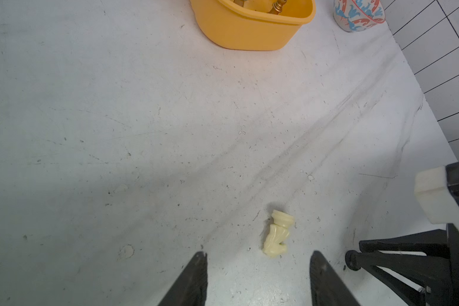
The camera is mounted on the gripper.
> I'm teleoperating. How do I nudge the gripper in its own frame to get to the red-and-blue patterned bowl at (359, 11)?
Right by 19.3 cm, then up by 13.1 cm, then forward by 36.8 cm
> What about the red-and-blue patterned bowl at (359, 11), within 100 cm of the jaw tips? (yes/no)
Yes
